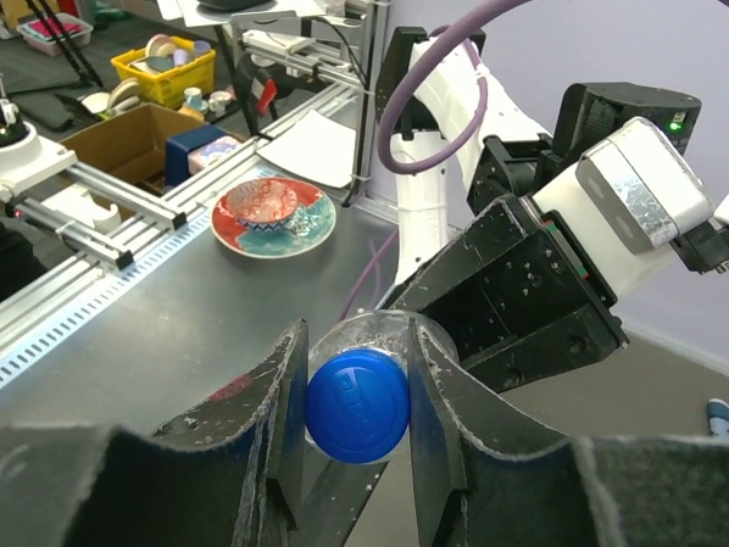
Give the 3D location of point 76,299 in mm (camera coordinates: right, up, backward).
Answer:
(-434, -38, -722)

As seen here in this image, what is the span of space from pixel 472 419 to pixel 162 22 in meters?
3.87

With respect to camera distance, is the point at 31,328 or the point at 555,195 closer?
the point at 555,195

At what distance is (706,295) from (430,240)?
48.8 centimetres

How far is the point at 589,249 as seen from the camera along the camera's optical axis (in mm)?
202

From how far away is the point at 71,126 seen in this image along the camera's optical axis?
246.0 cm

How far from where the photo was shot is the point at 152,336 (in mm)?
686

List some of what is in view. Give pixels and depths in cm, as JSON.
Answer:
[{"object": "blue cap", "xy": [357, 408], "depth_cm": 12.2}]

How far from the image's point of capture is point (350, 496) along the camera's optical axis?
55.7 cm

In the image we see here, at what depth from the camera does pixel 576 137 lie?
0.853 feet

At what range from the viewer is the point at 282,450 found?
72 mm

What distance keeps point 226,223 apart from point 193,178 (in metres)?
0.20

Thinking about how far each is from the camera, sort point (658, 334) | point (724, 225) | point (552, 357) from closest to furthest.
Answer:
point (724, 225), point (552, 357), point (658, 334)

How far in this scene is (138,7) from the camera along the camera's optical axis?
3.09 m

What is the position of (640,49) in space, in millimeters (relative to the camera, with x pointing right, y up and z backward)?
(347, 282, -585)

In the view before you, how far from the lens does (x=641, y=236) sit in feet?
0.54

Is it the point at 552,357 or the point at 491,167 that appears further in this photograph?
the point at 491,167

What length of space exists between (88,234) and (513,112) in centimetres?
71.0
